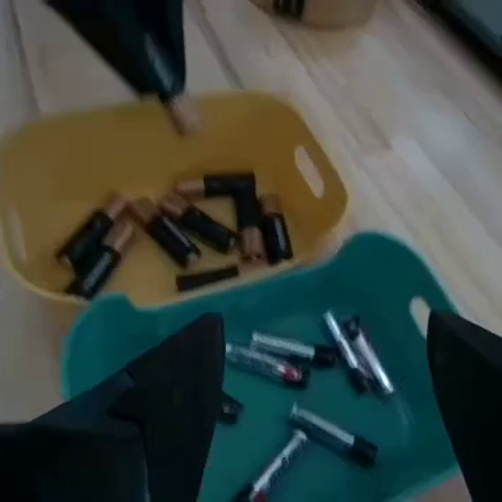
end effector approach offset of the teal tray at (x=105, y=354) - 2 inches.
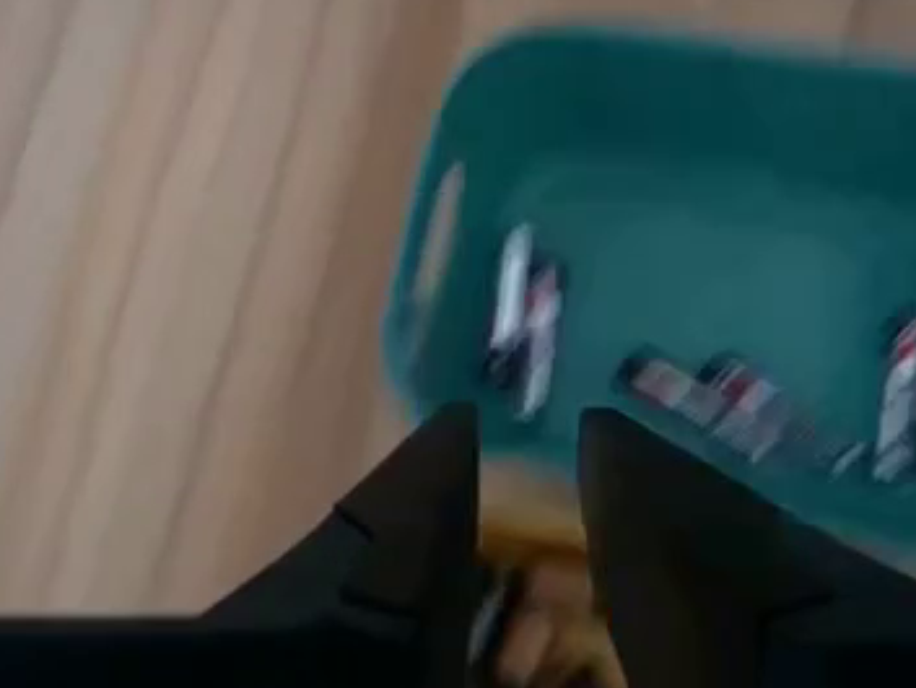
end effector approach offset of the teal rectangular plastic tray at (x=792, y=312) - 5 inches.
